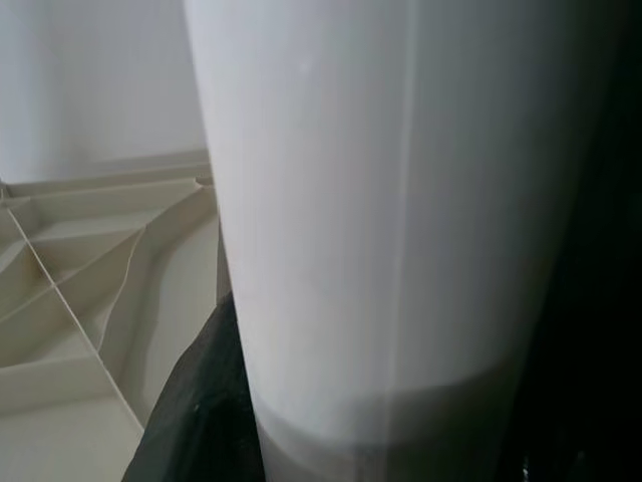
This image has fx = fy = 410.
the depth at point (564, 35)? Tell me briefly. Answer: Depth: 4.5 cm.
Next, the distance between point (310, 184) and point (276, 102). Answer in a sentence. Answer: It's about 1.1 cm.
need distance point (284, 190) to point (221, 362)
Answer in a sentence. Answer: I'd say 2.8 cm.
